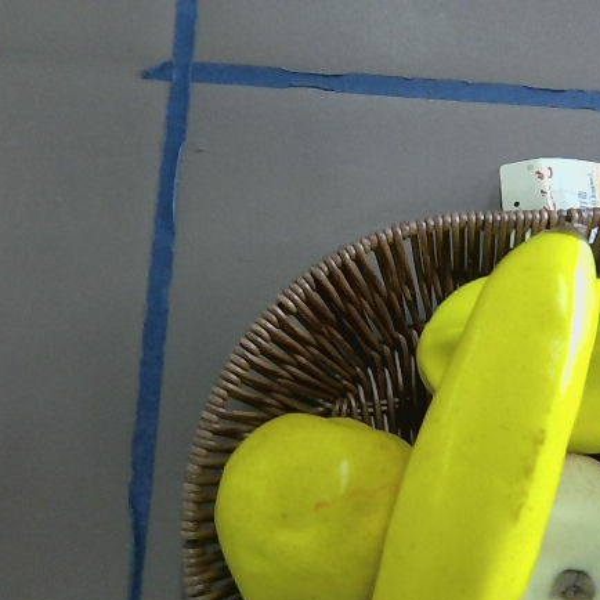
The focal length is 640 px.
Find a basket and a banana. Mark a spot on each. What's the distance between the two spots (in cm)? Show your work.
Basket: at (329, 351), depth ≈ 25.9 cm
Banana: at (480, 483), depth ≈ 16.9 cm
Gap across the image ≈ 5.5 cm
Depth gap = 25.9 − 16.9 = 9.0 cm
Total distance = √(gap across the image² + depth gap²) = √(5.5² + 9.0²) = 10.5 cm
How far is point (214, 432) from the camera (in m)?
0.235
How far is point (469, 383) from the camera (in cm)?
17.8
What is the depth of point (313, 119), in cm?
29.6
